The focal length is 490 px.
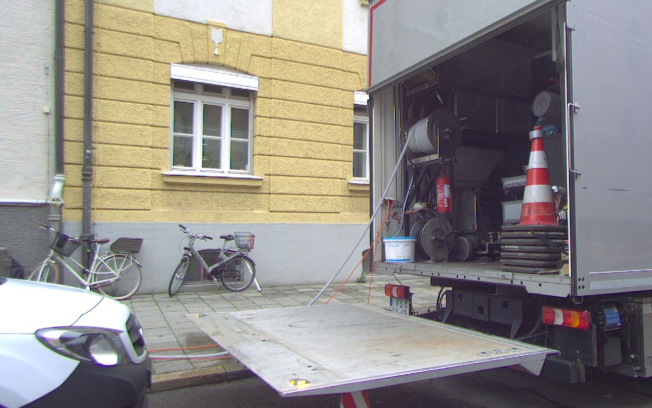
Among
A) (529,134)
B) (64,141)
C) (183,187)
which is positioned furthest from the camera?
(183,187)

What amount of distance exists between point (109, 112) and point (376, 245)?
17.8ft

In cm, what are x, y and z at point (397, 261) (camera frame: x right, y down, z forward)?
(71, 55, 480)

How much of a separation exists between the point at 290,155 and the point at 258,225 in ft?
4.81

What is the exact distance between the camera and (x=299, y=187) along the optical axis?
9740 millimetres

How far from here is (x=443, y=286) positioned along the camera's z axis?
4.58 metres

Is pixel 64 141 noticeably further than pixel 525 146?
Yes

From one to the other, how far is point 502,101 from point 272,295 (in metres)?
4.76

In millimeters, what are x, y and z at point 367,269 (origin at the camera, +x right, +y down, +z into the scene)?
(443, 667, 5109)

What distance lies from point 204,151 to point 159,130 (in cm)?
100

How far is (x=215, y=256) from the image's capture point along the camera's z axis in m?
8.90

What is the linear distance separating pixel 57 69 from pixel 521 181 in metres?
7.44

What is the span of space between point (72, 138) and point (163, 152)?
4.52ft

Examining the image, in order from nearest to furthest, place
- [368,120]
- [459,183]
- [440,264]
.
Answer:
[440,264]
[368,120]
[459,183]

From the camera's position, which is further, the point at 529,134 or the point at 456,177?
the point at 456,177

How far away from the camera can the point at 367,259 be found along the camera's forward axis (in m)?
5.16

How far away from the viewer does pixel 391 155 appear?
5.42m

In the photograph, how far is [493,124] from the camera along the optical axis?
218 inches

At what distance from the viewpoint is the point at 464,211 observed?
5153 millimetres

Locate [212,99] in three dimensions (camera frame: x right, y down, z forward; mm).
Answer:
(-2087, -1865, 9279)

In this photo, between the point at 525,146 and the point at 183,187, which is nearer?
the point at 525,146

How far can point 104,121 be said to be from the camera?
27.3 feet

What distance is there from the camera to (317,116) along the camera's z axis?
9866 millimetres
